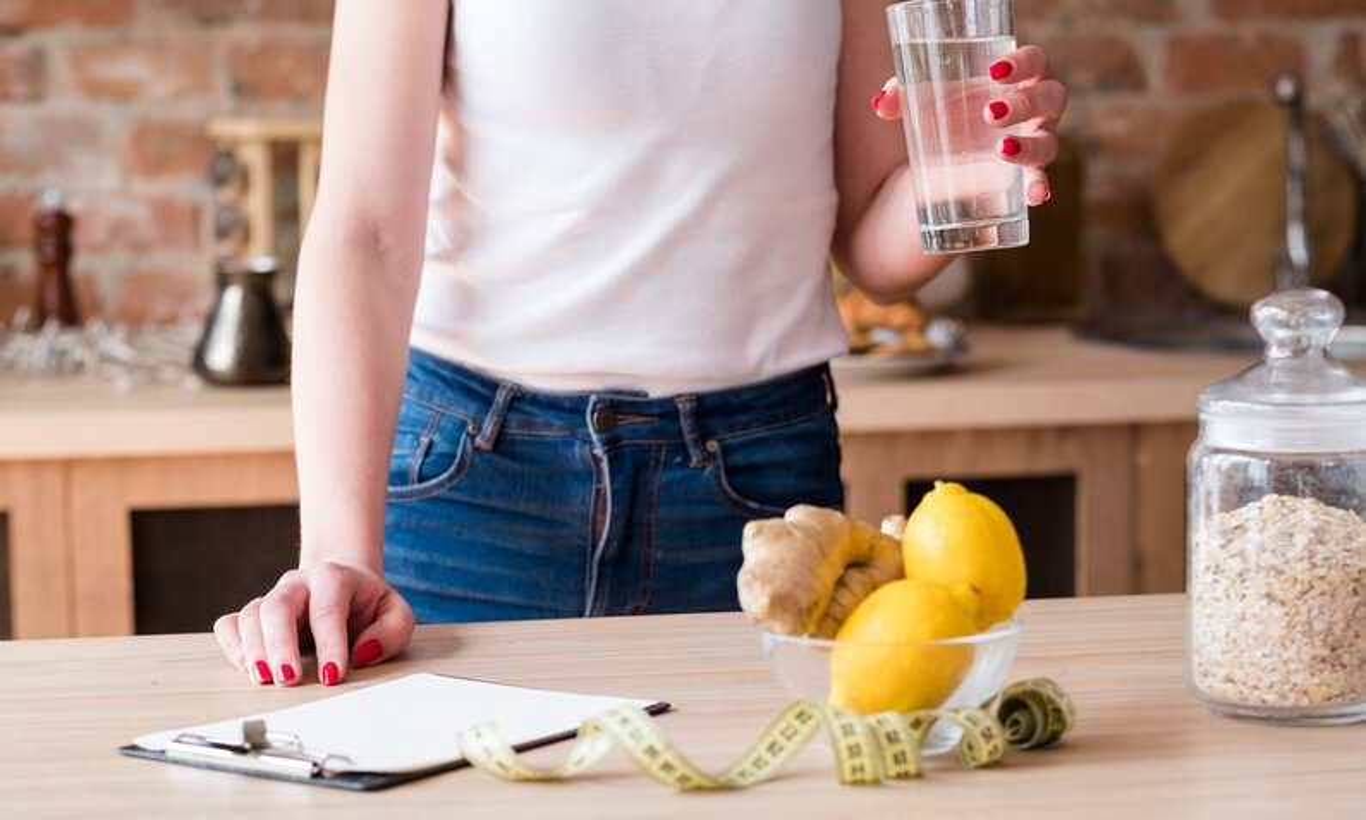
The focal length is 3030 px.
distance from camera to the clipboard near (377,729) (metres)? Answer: Depth: 1.612 metres.
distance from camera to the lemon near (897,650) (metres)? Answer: Depth: 1.534 metres.
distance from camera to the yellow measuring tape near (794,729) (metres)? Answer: Depth: 1.521 metres.
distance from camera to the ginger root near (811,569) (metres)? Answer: Depth: 1.546 metres.
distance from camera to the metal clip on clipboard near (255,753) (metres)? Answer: Depth: 1.564 metres.
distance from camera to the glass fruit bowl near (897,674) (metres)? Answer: Depth: 1.539 metres.
